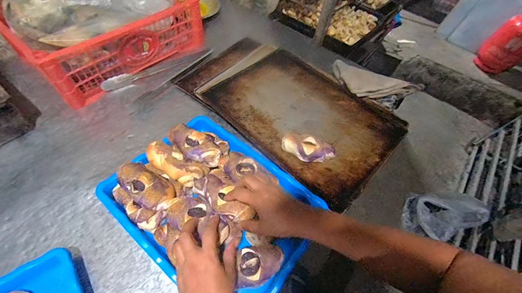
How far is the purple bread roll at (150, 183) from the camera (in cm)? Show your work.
Endpoints: (118, 170), (168, 203)
Real size: about 11.0 cm
Apparent size = sqrt((168 - 118)^2 + (203 - 170)^2) = 60 px
Focal length: about 230 px
Distance from the camera = focal length * real size / apparent size = 230 * 11.0 / 60 = 42.2 cm
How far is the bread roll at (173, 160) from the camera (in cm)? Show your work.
Endpoints: (148, 145), (203, 176)
Real size: about 12.8 cm
Apparent size = sqrt((203 - 148)^2 + (176 - 145)^2) = 63 px
Distance from the camera = focal length * real size / apparent size = 230 * 12.8 / 63 = 46.7 cm
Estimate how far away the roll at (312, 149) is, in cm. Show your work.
Endpoints: (284, 135), (332, 158)
Real size: about 12.2 cm
Apparent size = sqrt((332 - 284)^2 + (158 - 135)^2) = 53 px
Distance from the camera = focal length * real size / apparent size = 230 * 12.2 / 53 = 52.9 cm
